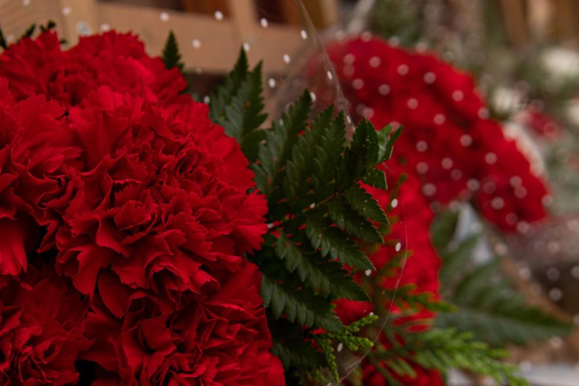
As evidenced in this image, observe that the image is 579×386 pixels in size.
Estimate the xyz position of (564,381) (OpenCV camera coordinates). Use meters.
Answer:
(0.25, 0.17, 0.83)

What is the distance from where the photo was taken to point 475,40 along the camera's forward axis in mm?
1177

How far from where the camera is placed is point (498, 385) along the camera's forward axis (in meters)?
0.62

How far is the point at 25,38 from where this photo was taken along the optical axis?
1.56ft

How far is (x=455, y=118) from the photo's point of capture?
0.73 metres

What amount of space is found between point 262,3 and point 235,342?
0.25 metres

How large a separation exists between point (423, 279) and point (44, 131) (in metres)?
0.26

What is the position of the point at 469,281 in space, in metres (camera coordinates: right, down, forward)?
(0.13, 0.06, 0.66)

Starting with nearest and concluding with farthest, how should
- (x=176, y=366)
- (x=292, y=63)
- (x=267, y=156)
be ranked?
(x=176, y=366) < (x=267, y=156) < (x=292, y=63)

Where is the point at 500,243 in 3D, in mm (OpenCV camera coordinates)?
(186, 45, 810)

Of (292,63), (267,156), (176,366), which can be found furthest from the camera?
(292,63)

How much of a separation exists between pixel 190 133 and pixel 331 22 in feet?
2.02

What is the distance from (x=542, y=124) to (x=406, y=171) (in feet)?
1.78

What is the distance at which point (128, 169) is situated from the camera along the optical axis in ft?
1.29

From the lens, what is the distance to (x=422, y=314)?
1.83 feet

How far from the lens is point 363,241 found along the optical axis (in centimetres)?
44

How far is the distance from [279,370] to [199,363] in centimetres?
4

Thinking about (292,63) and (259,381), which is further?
(292,63)

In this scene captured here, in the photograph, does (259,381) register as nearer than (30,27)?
Yes

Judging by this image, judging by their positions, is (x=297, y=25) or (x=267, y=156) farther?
(x=297, y=25)

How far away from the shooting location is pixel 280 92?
56cm

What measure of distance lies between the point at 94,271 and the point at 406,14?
61 cm

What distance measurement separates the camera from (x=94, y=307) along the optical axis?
0.40 m
